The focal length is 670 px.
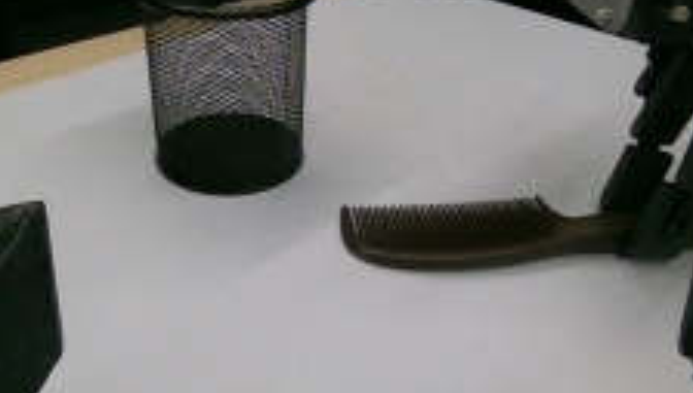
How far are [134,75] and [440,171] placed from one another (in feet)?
0.750

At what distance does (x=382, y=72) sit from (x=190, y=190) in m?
0.202

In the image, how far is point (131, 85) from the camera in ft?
1.495

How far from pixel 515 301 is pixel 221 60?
17.2 centimetres

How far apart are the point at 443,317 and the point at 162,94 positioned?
174 millimetres

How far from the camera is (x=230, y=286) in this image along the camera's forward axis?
0.291 metres

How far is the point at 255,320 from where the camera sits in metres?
0.275

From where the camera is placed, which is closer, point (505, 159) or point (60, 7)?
point (505, 159)

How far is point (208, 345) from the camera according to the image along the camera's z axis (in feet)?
0.857

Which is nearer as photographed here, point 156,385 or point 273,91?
point 156,385

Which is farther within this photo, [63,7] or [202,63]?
[63,7]

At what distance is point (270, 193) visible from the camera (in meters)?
0.356

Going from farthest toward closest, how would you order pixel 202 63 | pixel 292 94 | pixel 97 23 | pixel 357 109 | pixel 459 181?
pixel 97 23 > pixel 357 109 > pixel 459 181 > pixel 292 94 > pixel 202 63

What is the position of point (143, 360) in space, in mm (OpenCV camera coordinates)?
(-78, 63, 253)

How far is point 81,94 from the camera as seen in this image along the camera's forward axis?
1.442 feet

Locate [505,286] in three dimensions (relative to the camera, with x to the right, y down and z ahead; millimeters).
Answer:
(72, 41, 304)

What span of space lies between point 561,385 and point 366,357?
0.075 meters

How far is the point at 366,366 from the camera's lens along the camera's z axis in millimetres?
258

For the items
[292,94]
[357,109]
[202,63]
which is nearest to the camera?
[202,63]

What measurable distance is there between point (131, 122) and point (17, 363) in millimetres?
347

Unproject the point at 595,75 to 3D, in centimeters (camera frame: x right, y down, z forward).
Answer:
(19.0, -9.2, 52.2)

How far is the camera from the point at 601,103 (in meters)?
0.479

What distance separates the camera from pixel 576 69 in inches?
20.78
